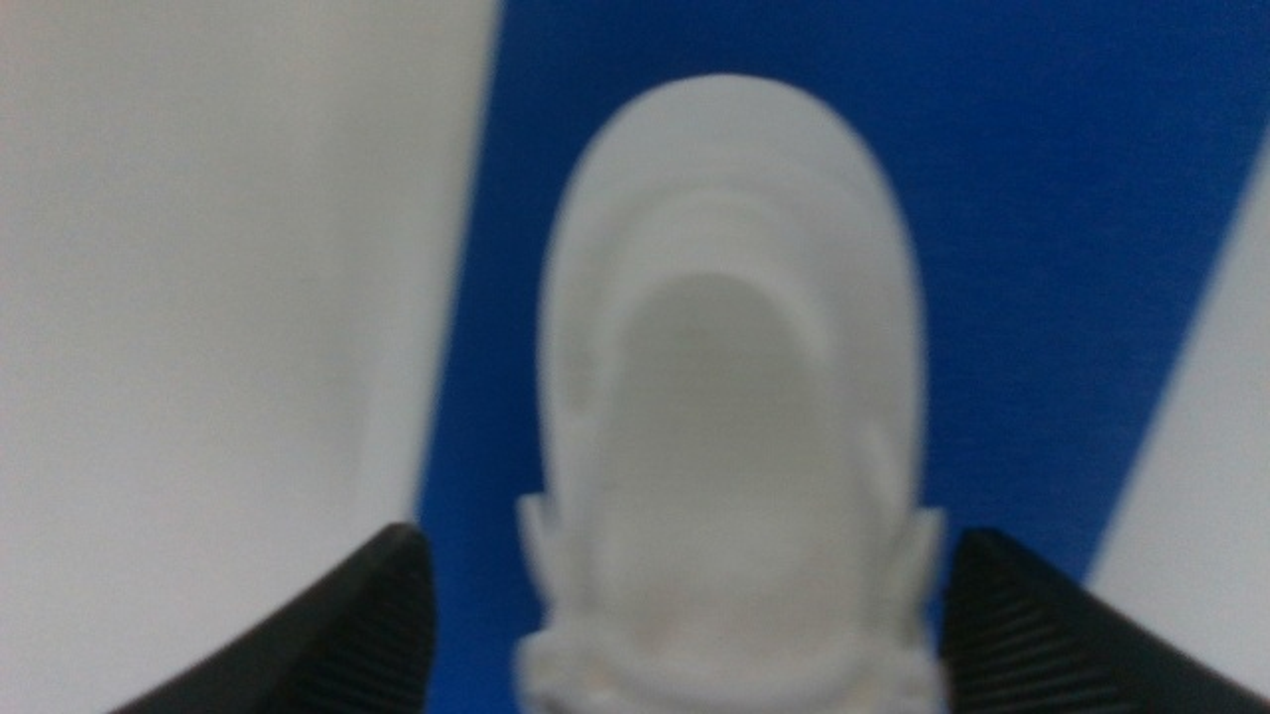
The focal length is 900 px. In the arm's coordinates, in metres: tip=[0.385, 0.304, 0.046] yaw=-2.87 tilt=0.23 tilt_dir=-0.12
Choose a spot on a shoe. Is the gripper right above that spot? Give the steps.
Shoe: at (725, 377)
Spot straight below the gripper: (703, 538)
Gap right in the picture: about 0.001 m
Gap up in the picture: about 0.023 m
Picture right, in the arm's axes = (cos(yaw), sin(yaw)) = (cos(-2.87), sin(-2.87)) = (-0.963, -0.268)
Picture up, in the arm's axes = (-sin(yaw), cos(yaw)) = (0.268, -0.963)
Move = gap right * picture right + gap up * picture up = 0.001 * (-0.963, -0.268) + 0.023 * (0.268, -0.963) = (0.005, -0.022) m
Target = tip + move = (0.385, 0.304) + (0.005, -0.022) = (0.390, 0.282) m
Distance to move = sqrt(0.005^2 + (-0.022)^2) = 0.023 m
Lined up (within 0.02 m)? 0.023 >= 0.02, so no
